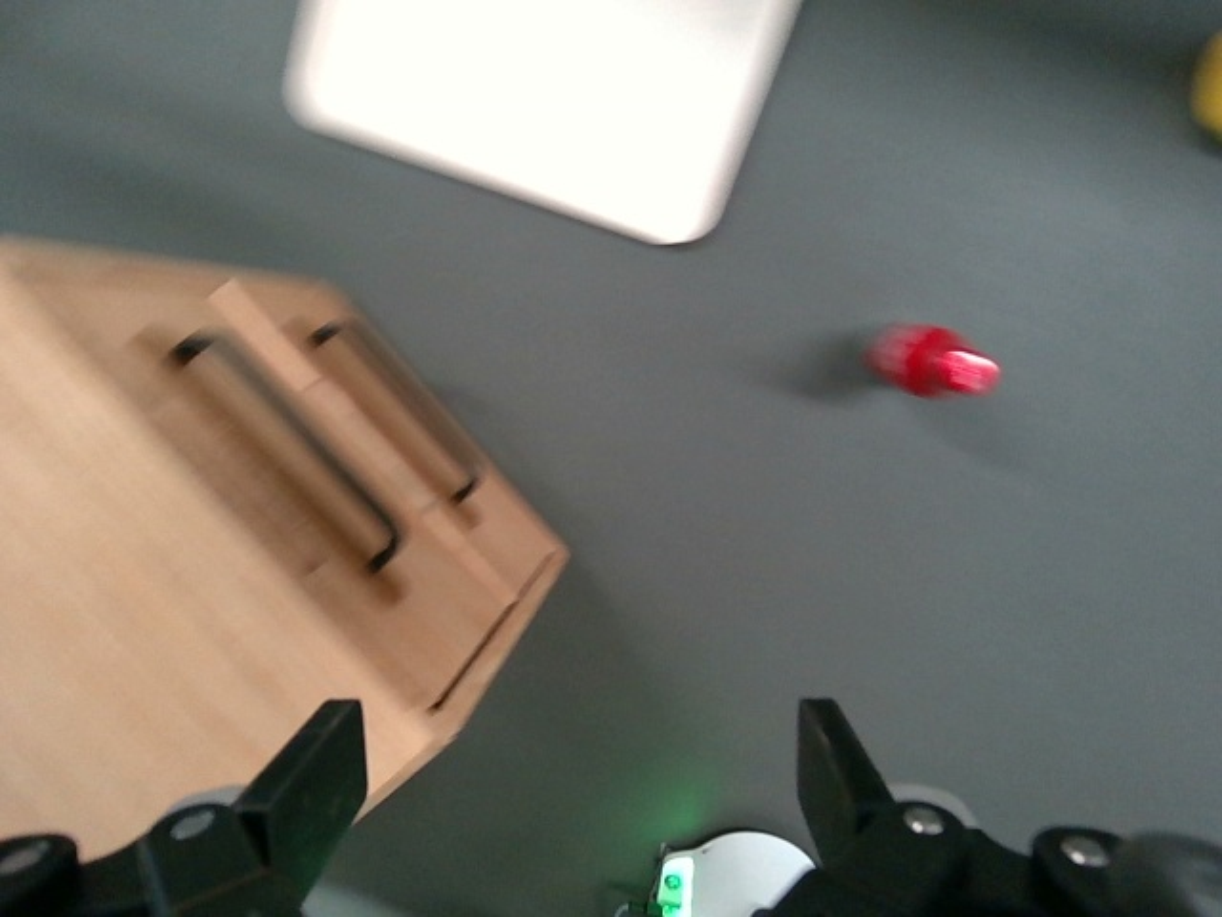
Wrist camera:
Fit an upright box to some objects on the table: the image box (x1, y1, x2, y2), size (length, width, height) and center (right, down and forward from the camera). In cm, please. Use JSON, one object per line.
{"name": "red bottle", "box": [867, 325, 1001, 397], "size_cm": [5.2, 4.9, 15.8], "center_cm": [23.0, -7.5, 54.8]}

